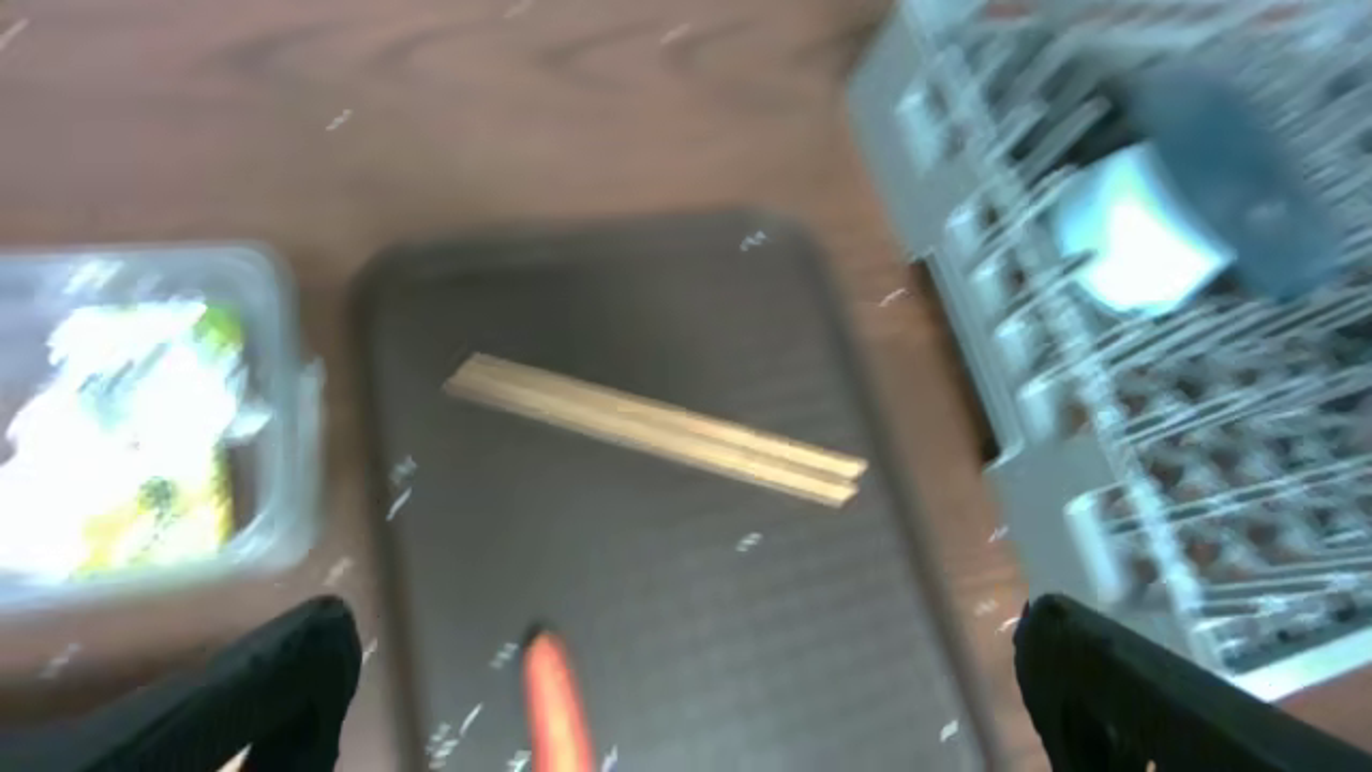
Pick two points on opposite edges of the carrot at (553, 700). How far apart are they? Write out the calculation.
Actual size ≈ 2.5 cm
Endpoints: (527, 704), (580, 698)
Apparent size = √((580 - 527)² + (704 - 698)²) = 53 px
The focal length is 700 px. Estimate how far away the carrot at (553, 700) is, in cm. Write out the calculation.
Distance from the camera = focal length × actual size / apparent size = 700 × 2.5 / 53 = 33.0 cm
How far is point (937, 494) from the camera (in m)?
0.436
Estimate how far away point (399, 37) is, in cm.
47.3
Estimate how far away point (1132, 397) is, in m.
0.487
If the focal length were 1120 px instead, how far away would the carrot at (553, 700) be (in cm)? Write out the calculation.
Distance from the camera = focal length × actual size / apparent size = 1120 × 2.5 / 53 = 52.8 cm
